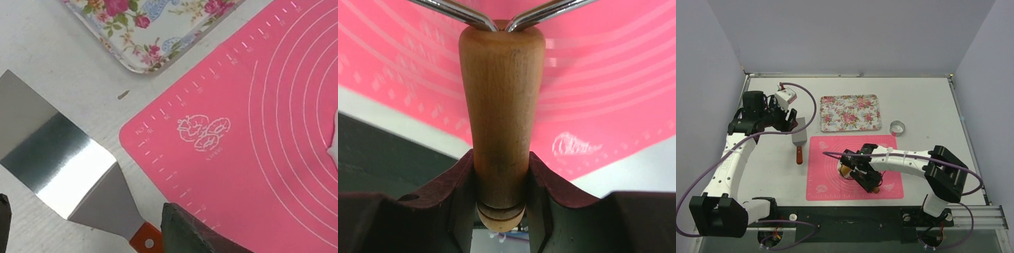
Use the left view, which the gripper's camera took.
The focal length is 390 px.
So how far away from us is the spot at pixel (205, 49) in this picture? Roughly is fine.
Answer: It's 371 mm away.
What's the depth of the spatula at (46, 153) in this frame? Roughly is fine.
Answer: Roughly 338 mm from the viewpoint.
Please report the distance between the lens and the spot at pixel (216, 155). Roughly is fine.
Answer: About 356 mm.
